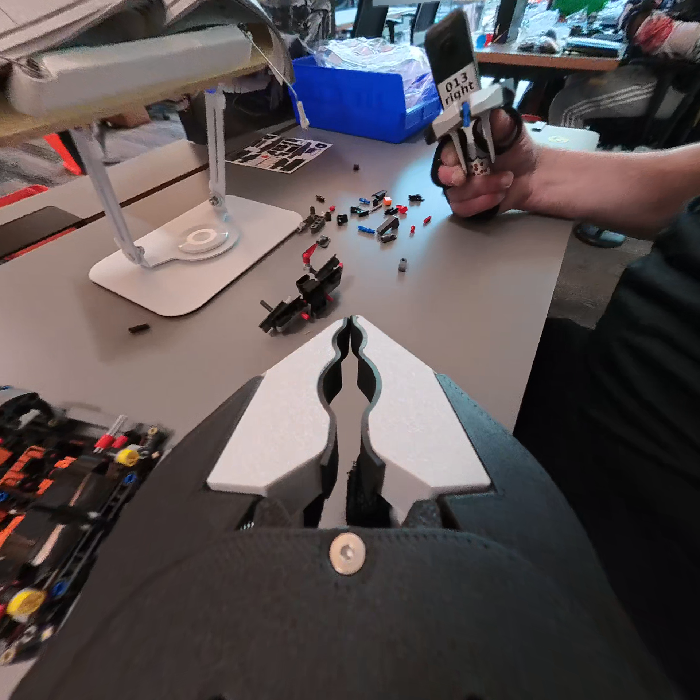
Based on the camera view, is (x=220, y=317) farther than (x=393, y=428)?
Yes

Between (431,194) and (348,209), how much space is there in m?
0.128

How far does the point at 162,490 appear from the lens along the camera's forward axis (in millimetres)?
62

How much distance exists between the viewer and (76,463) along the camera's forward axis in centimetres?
16.4

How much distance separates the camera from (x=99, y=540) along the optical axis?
14.5 centimetres

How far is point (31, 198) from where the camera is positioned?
474mm

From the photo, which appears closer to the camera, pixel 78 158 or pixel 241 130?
pixel 241 130

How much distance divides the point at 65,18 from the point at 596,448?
449 mm

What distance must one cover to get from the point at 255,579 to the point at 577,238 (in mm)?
2152

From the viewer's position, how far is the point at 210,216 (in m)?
0.403

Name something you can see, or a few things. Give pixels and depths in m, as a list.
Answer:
- sticker sheet (278,153): 0.561 m
- grey table (473,303): 0.292 m
- small black sub-assembly (304,293): 0.266 m
- open instruction booklet (113,22): 0.198 m
- white book stand (189,246): 0.348 m

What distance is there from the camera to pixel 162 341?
0.896 ft

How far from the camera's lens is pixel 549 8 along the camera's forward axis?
75.57 inches

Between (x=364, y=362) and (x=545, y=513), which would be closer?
(x=545, y=513)

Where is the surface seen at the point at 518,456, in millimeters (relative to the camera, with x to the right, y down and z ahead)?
(40, 25, 69)

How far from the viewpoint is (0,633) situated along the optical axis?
0.137 meters

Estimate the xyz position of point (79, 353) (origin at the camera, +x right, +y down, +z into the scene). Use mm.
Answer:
(-247, 3, 268)

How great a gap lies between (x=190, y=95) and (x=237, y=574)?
2.473 feet
